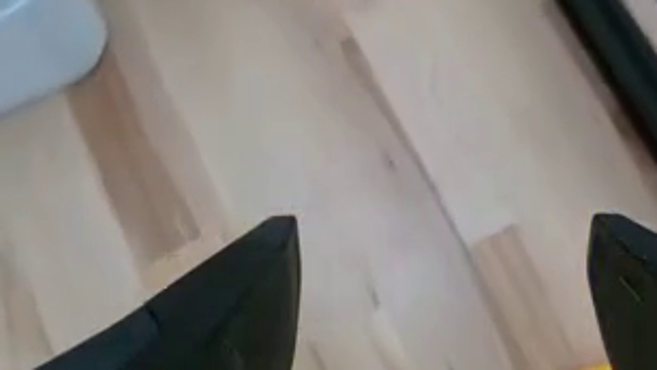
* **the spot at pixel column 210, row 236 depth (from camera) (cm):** 31.2
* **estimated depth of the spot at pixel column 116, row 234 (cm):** 31.5
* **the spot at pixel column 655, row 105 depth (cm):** 29.9
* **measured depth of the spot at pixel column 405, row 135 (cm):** 31.7
